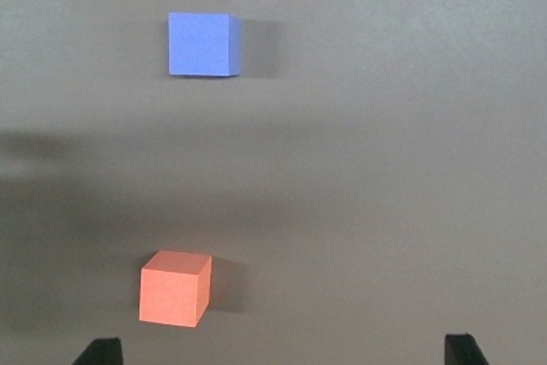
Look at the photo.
**Estimate the sideways and vertical offset of the purple block @ x=200, y=45 from the gripper's line of sight.**
0.10 m to the left, then 0.12 m up

**Does the orange block @ x=175, y=288 sit on the left-hand side of the gripper in this picture?**
yes

**Tell me the along-axis distance from the gripper's tips to the purple block @ x=200, y=45.**
about 0.38 m

**What advance is still needed to bring the fingertips level with the orange block @ x=175, y=288?**
about 0.40 m

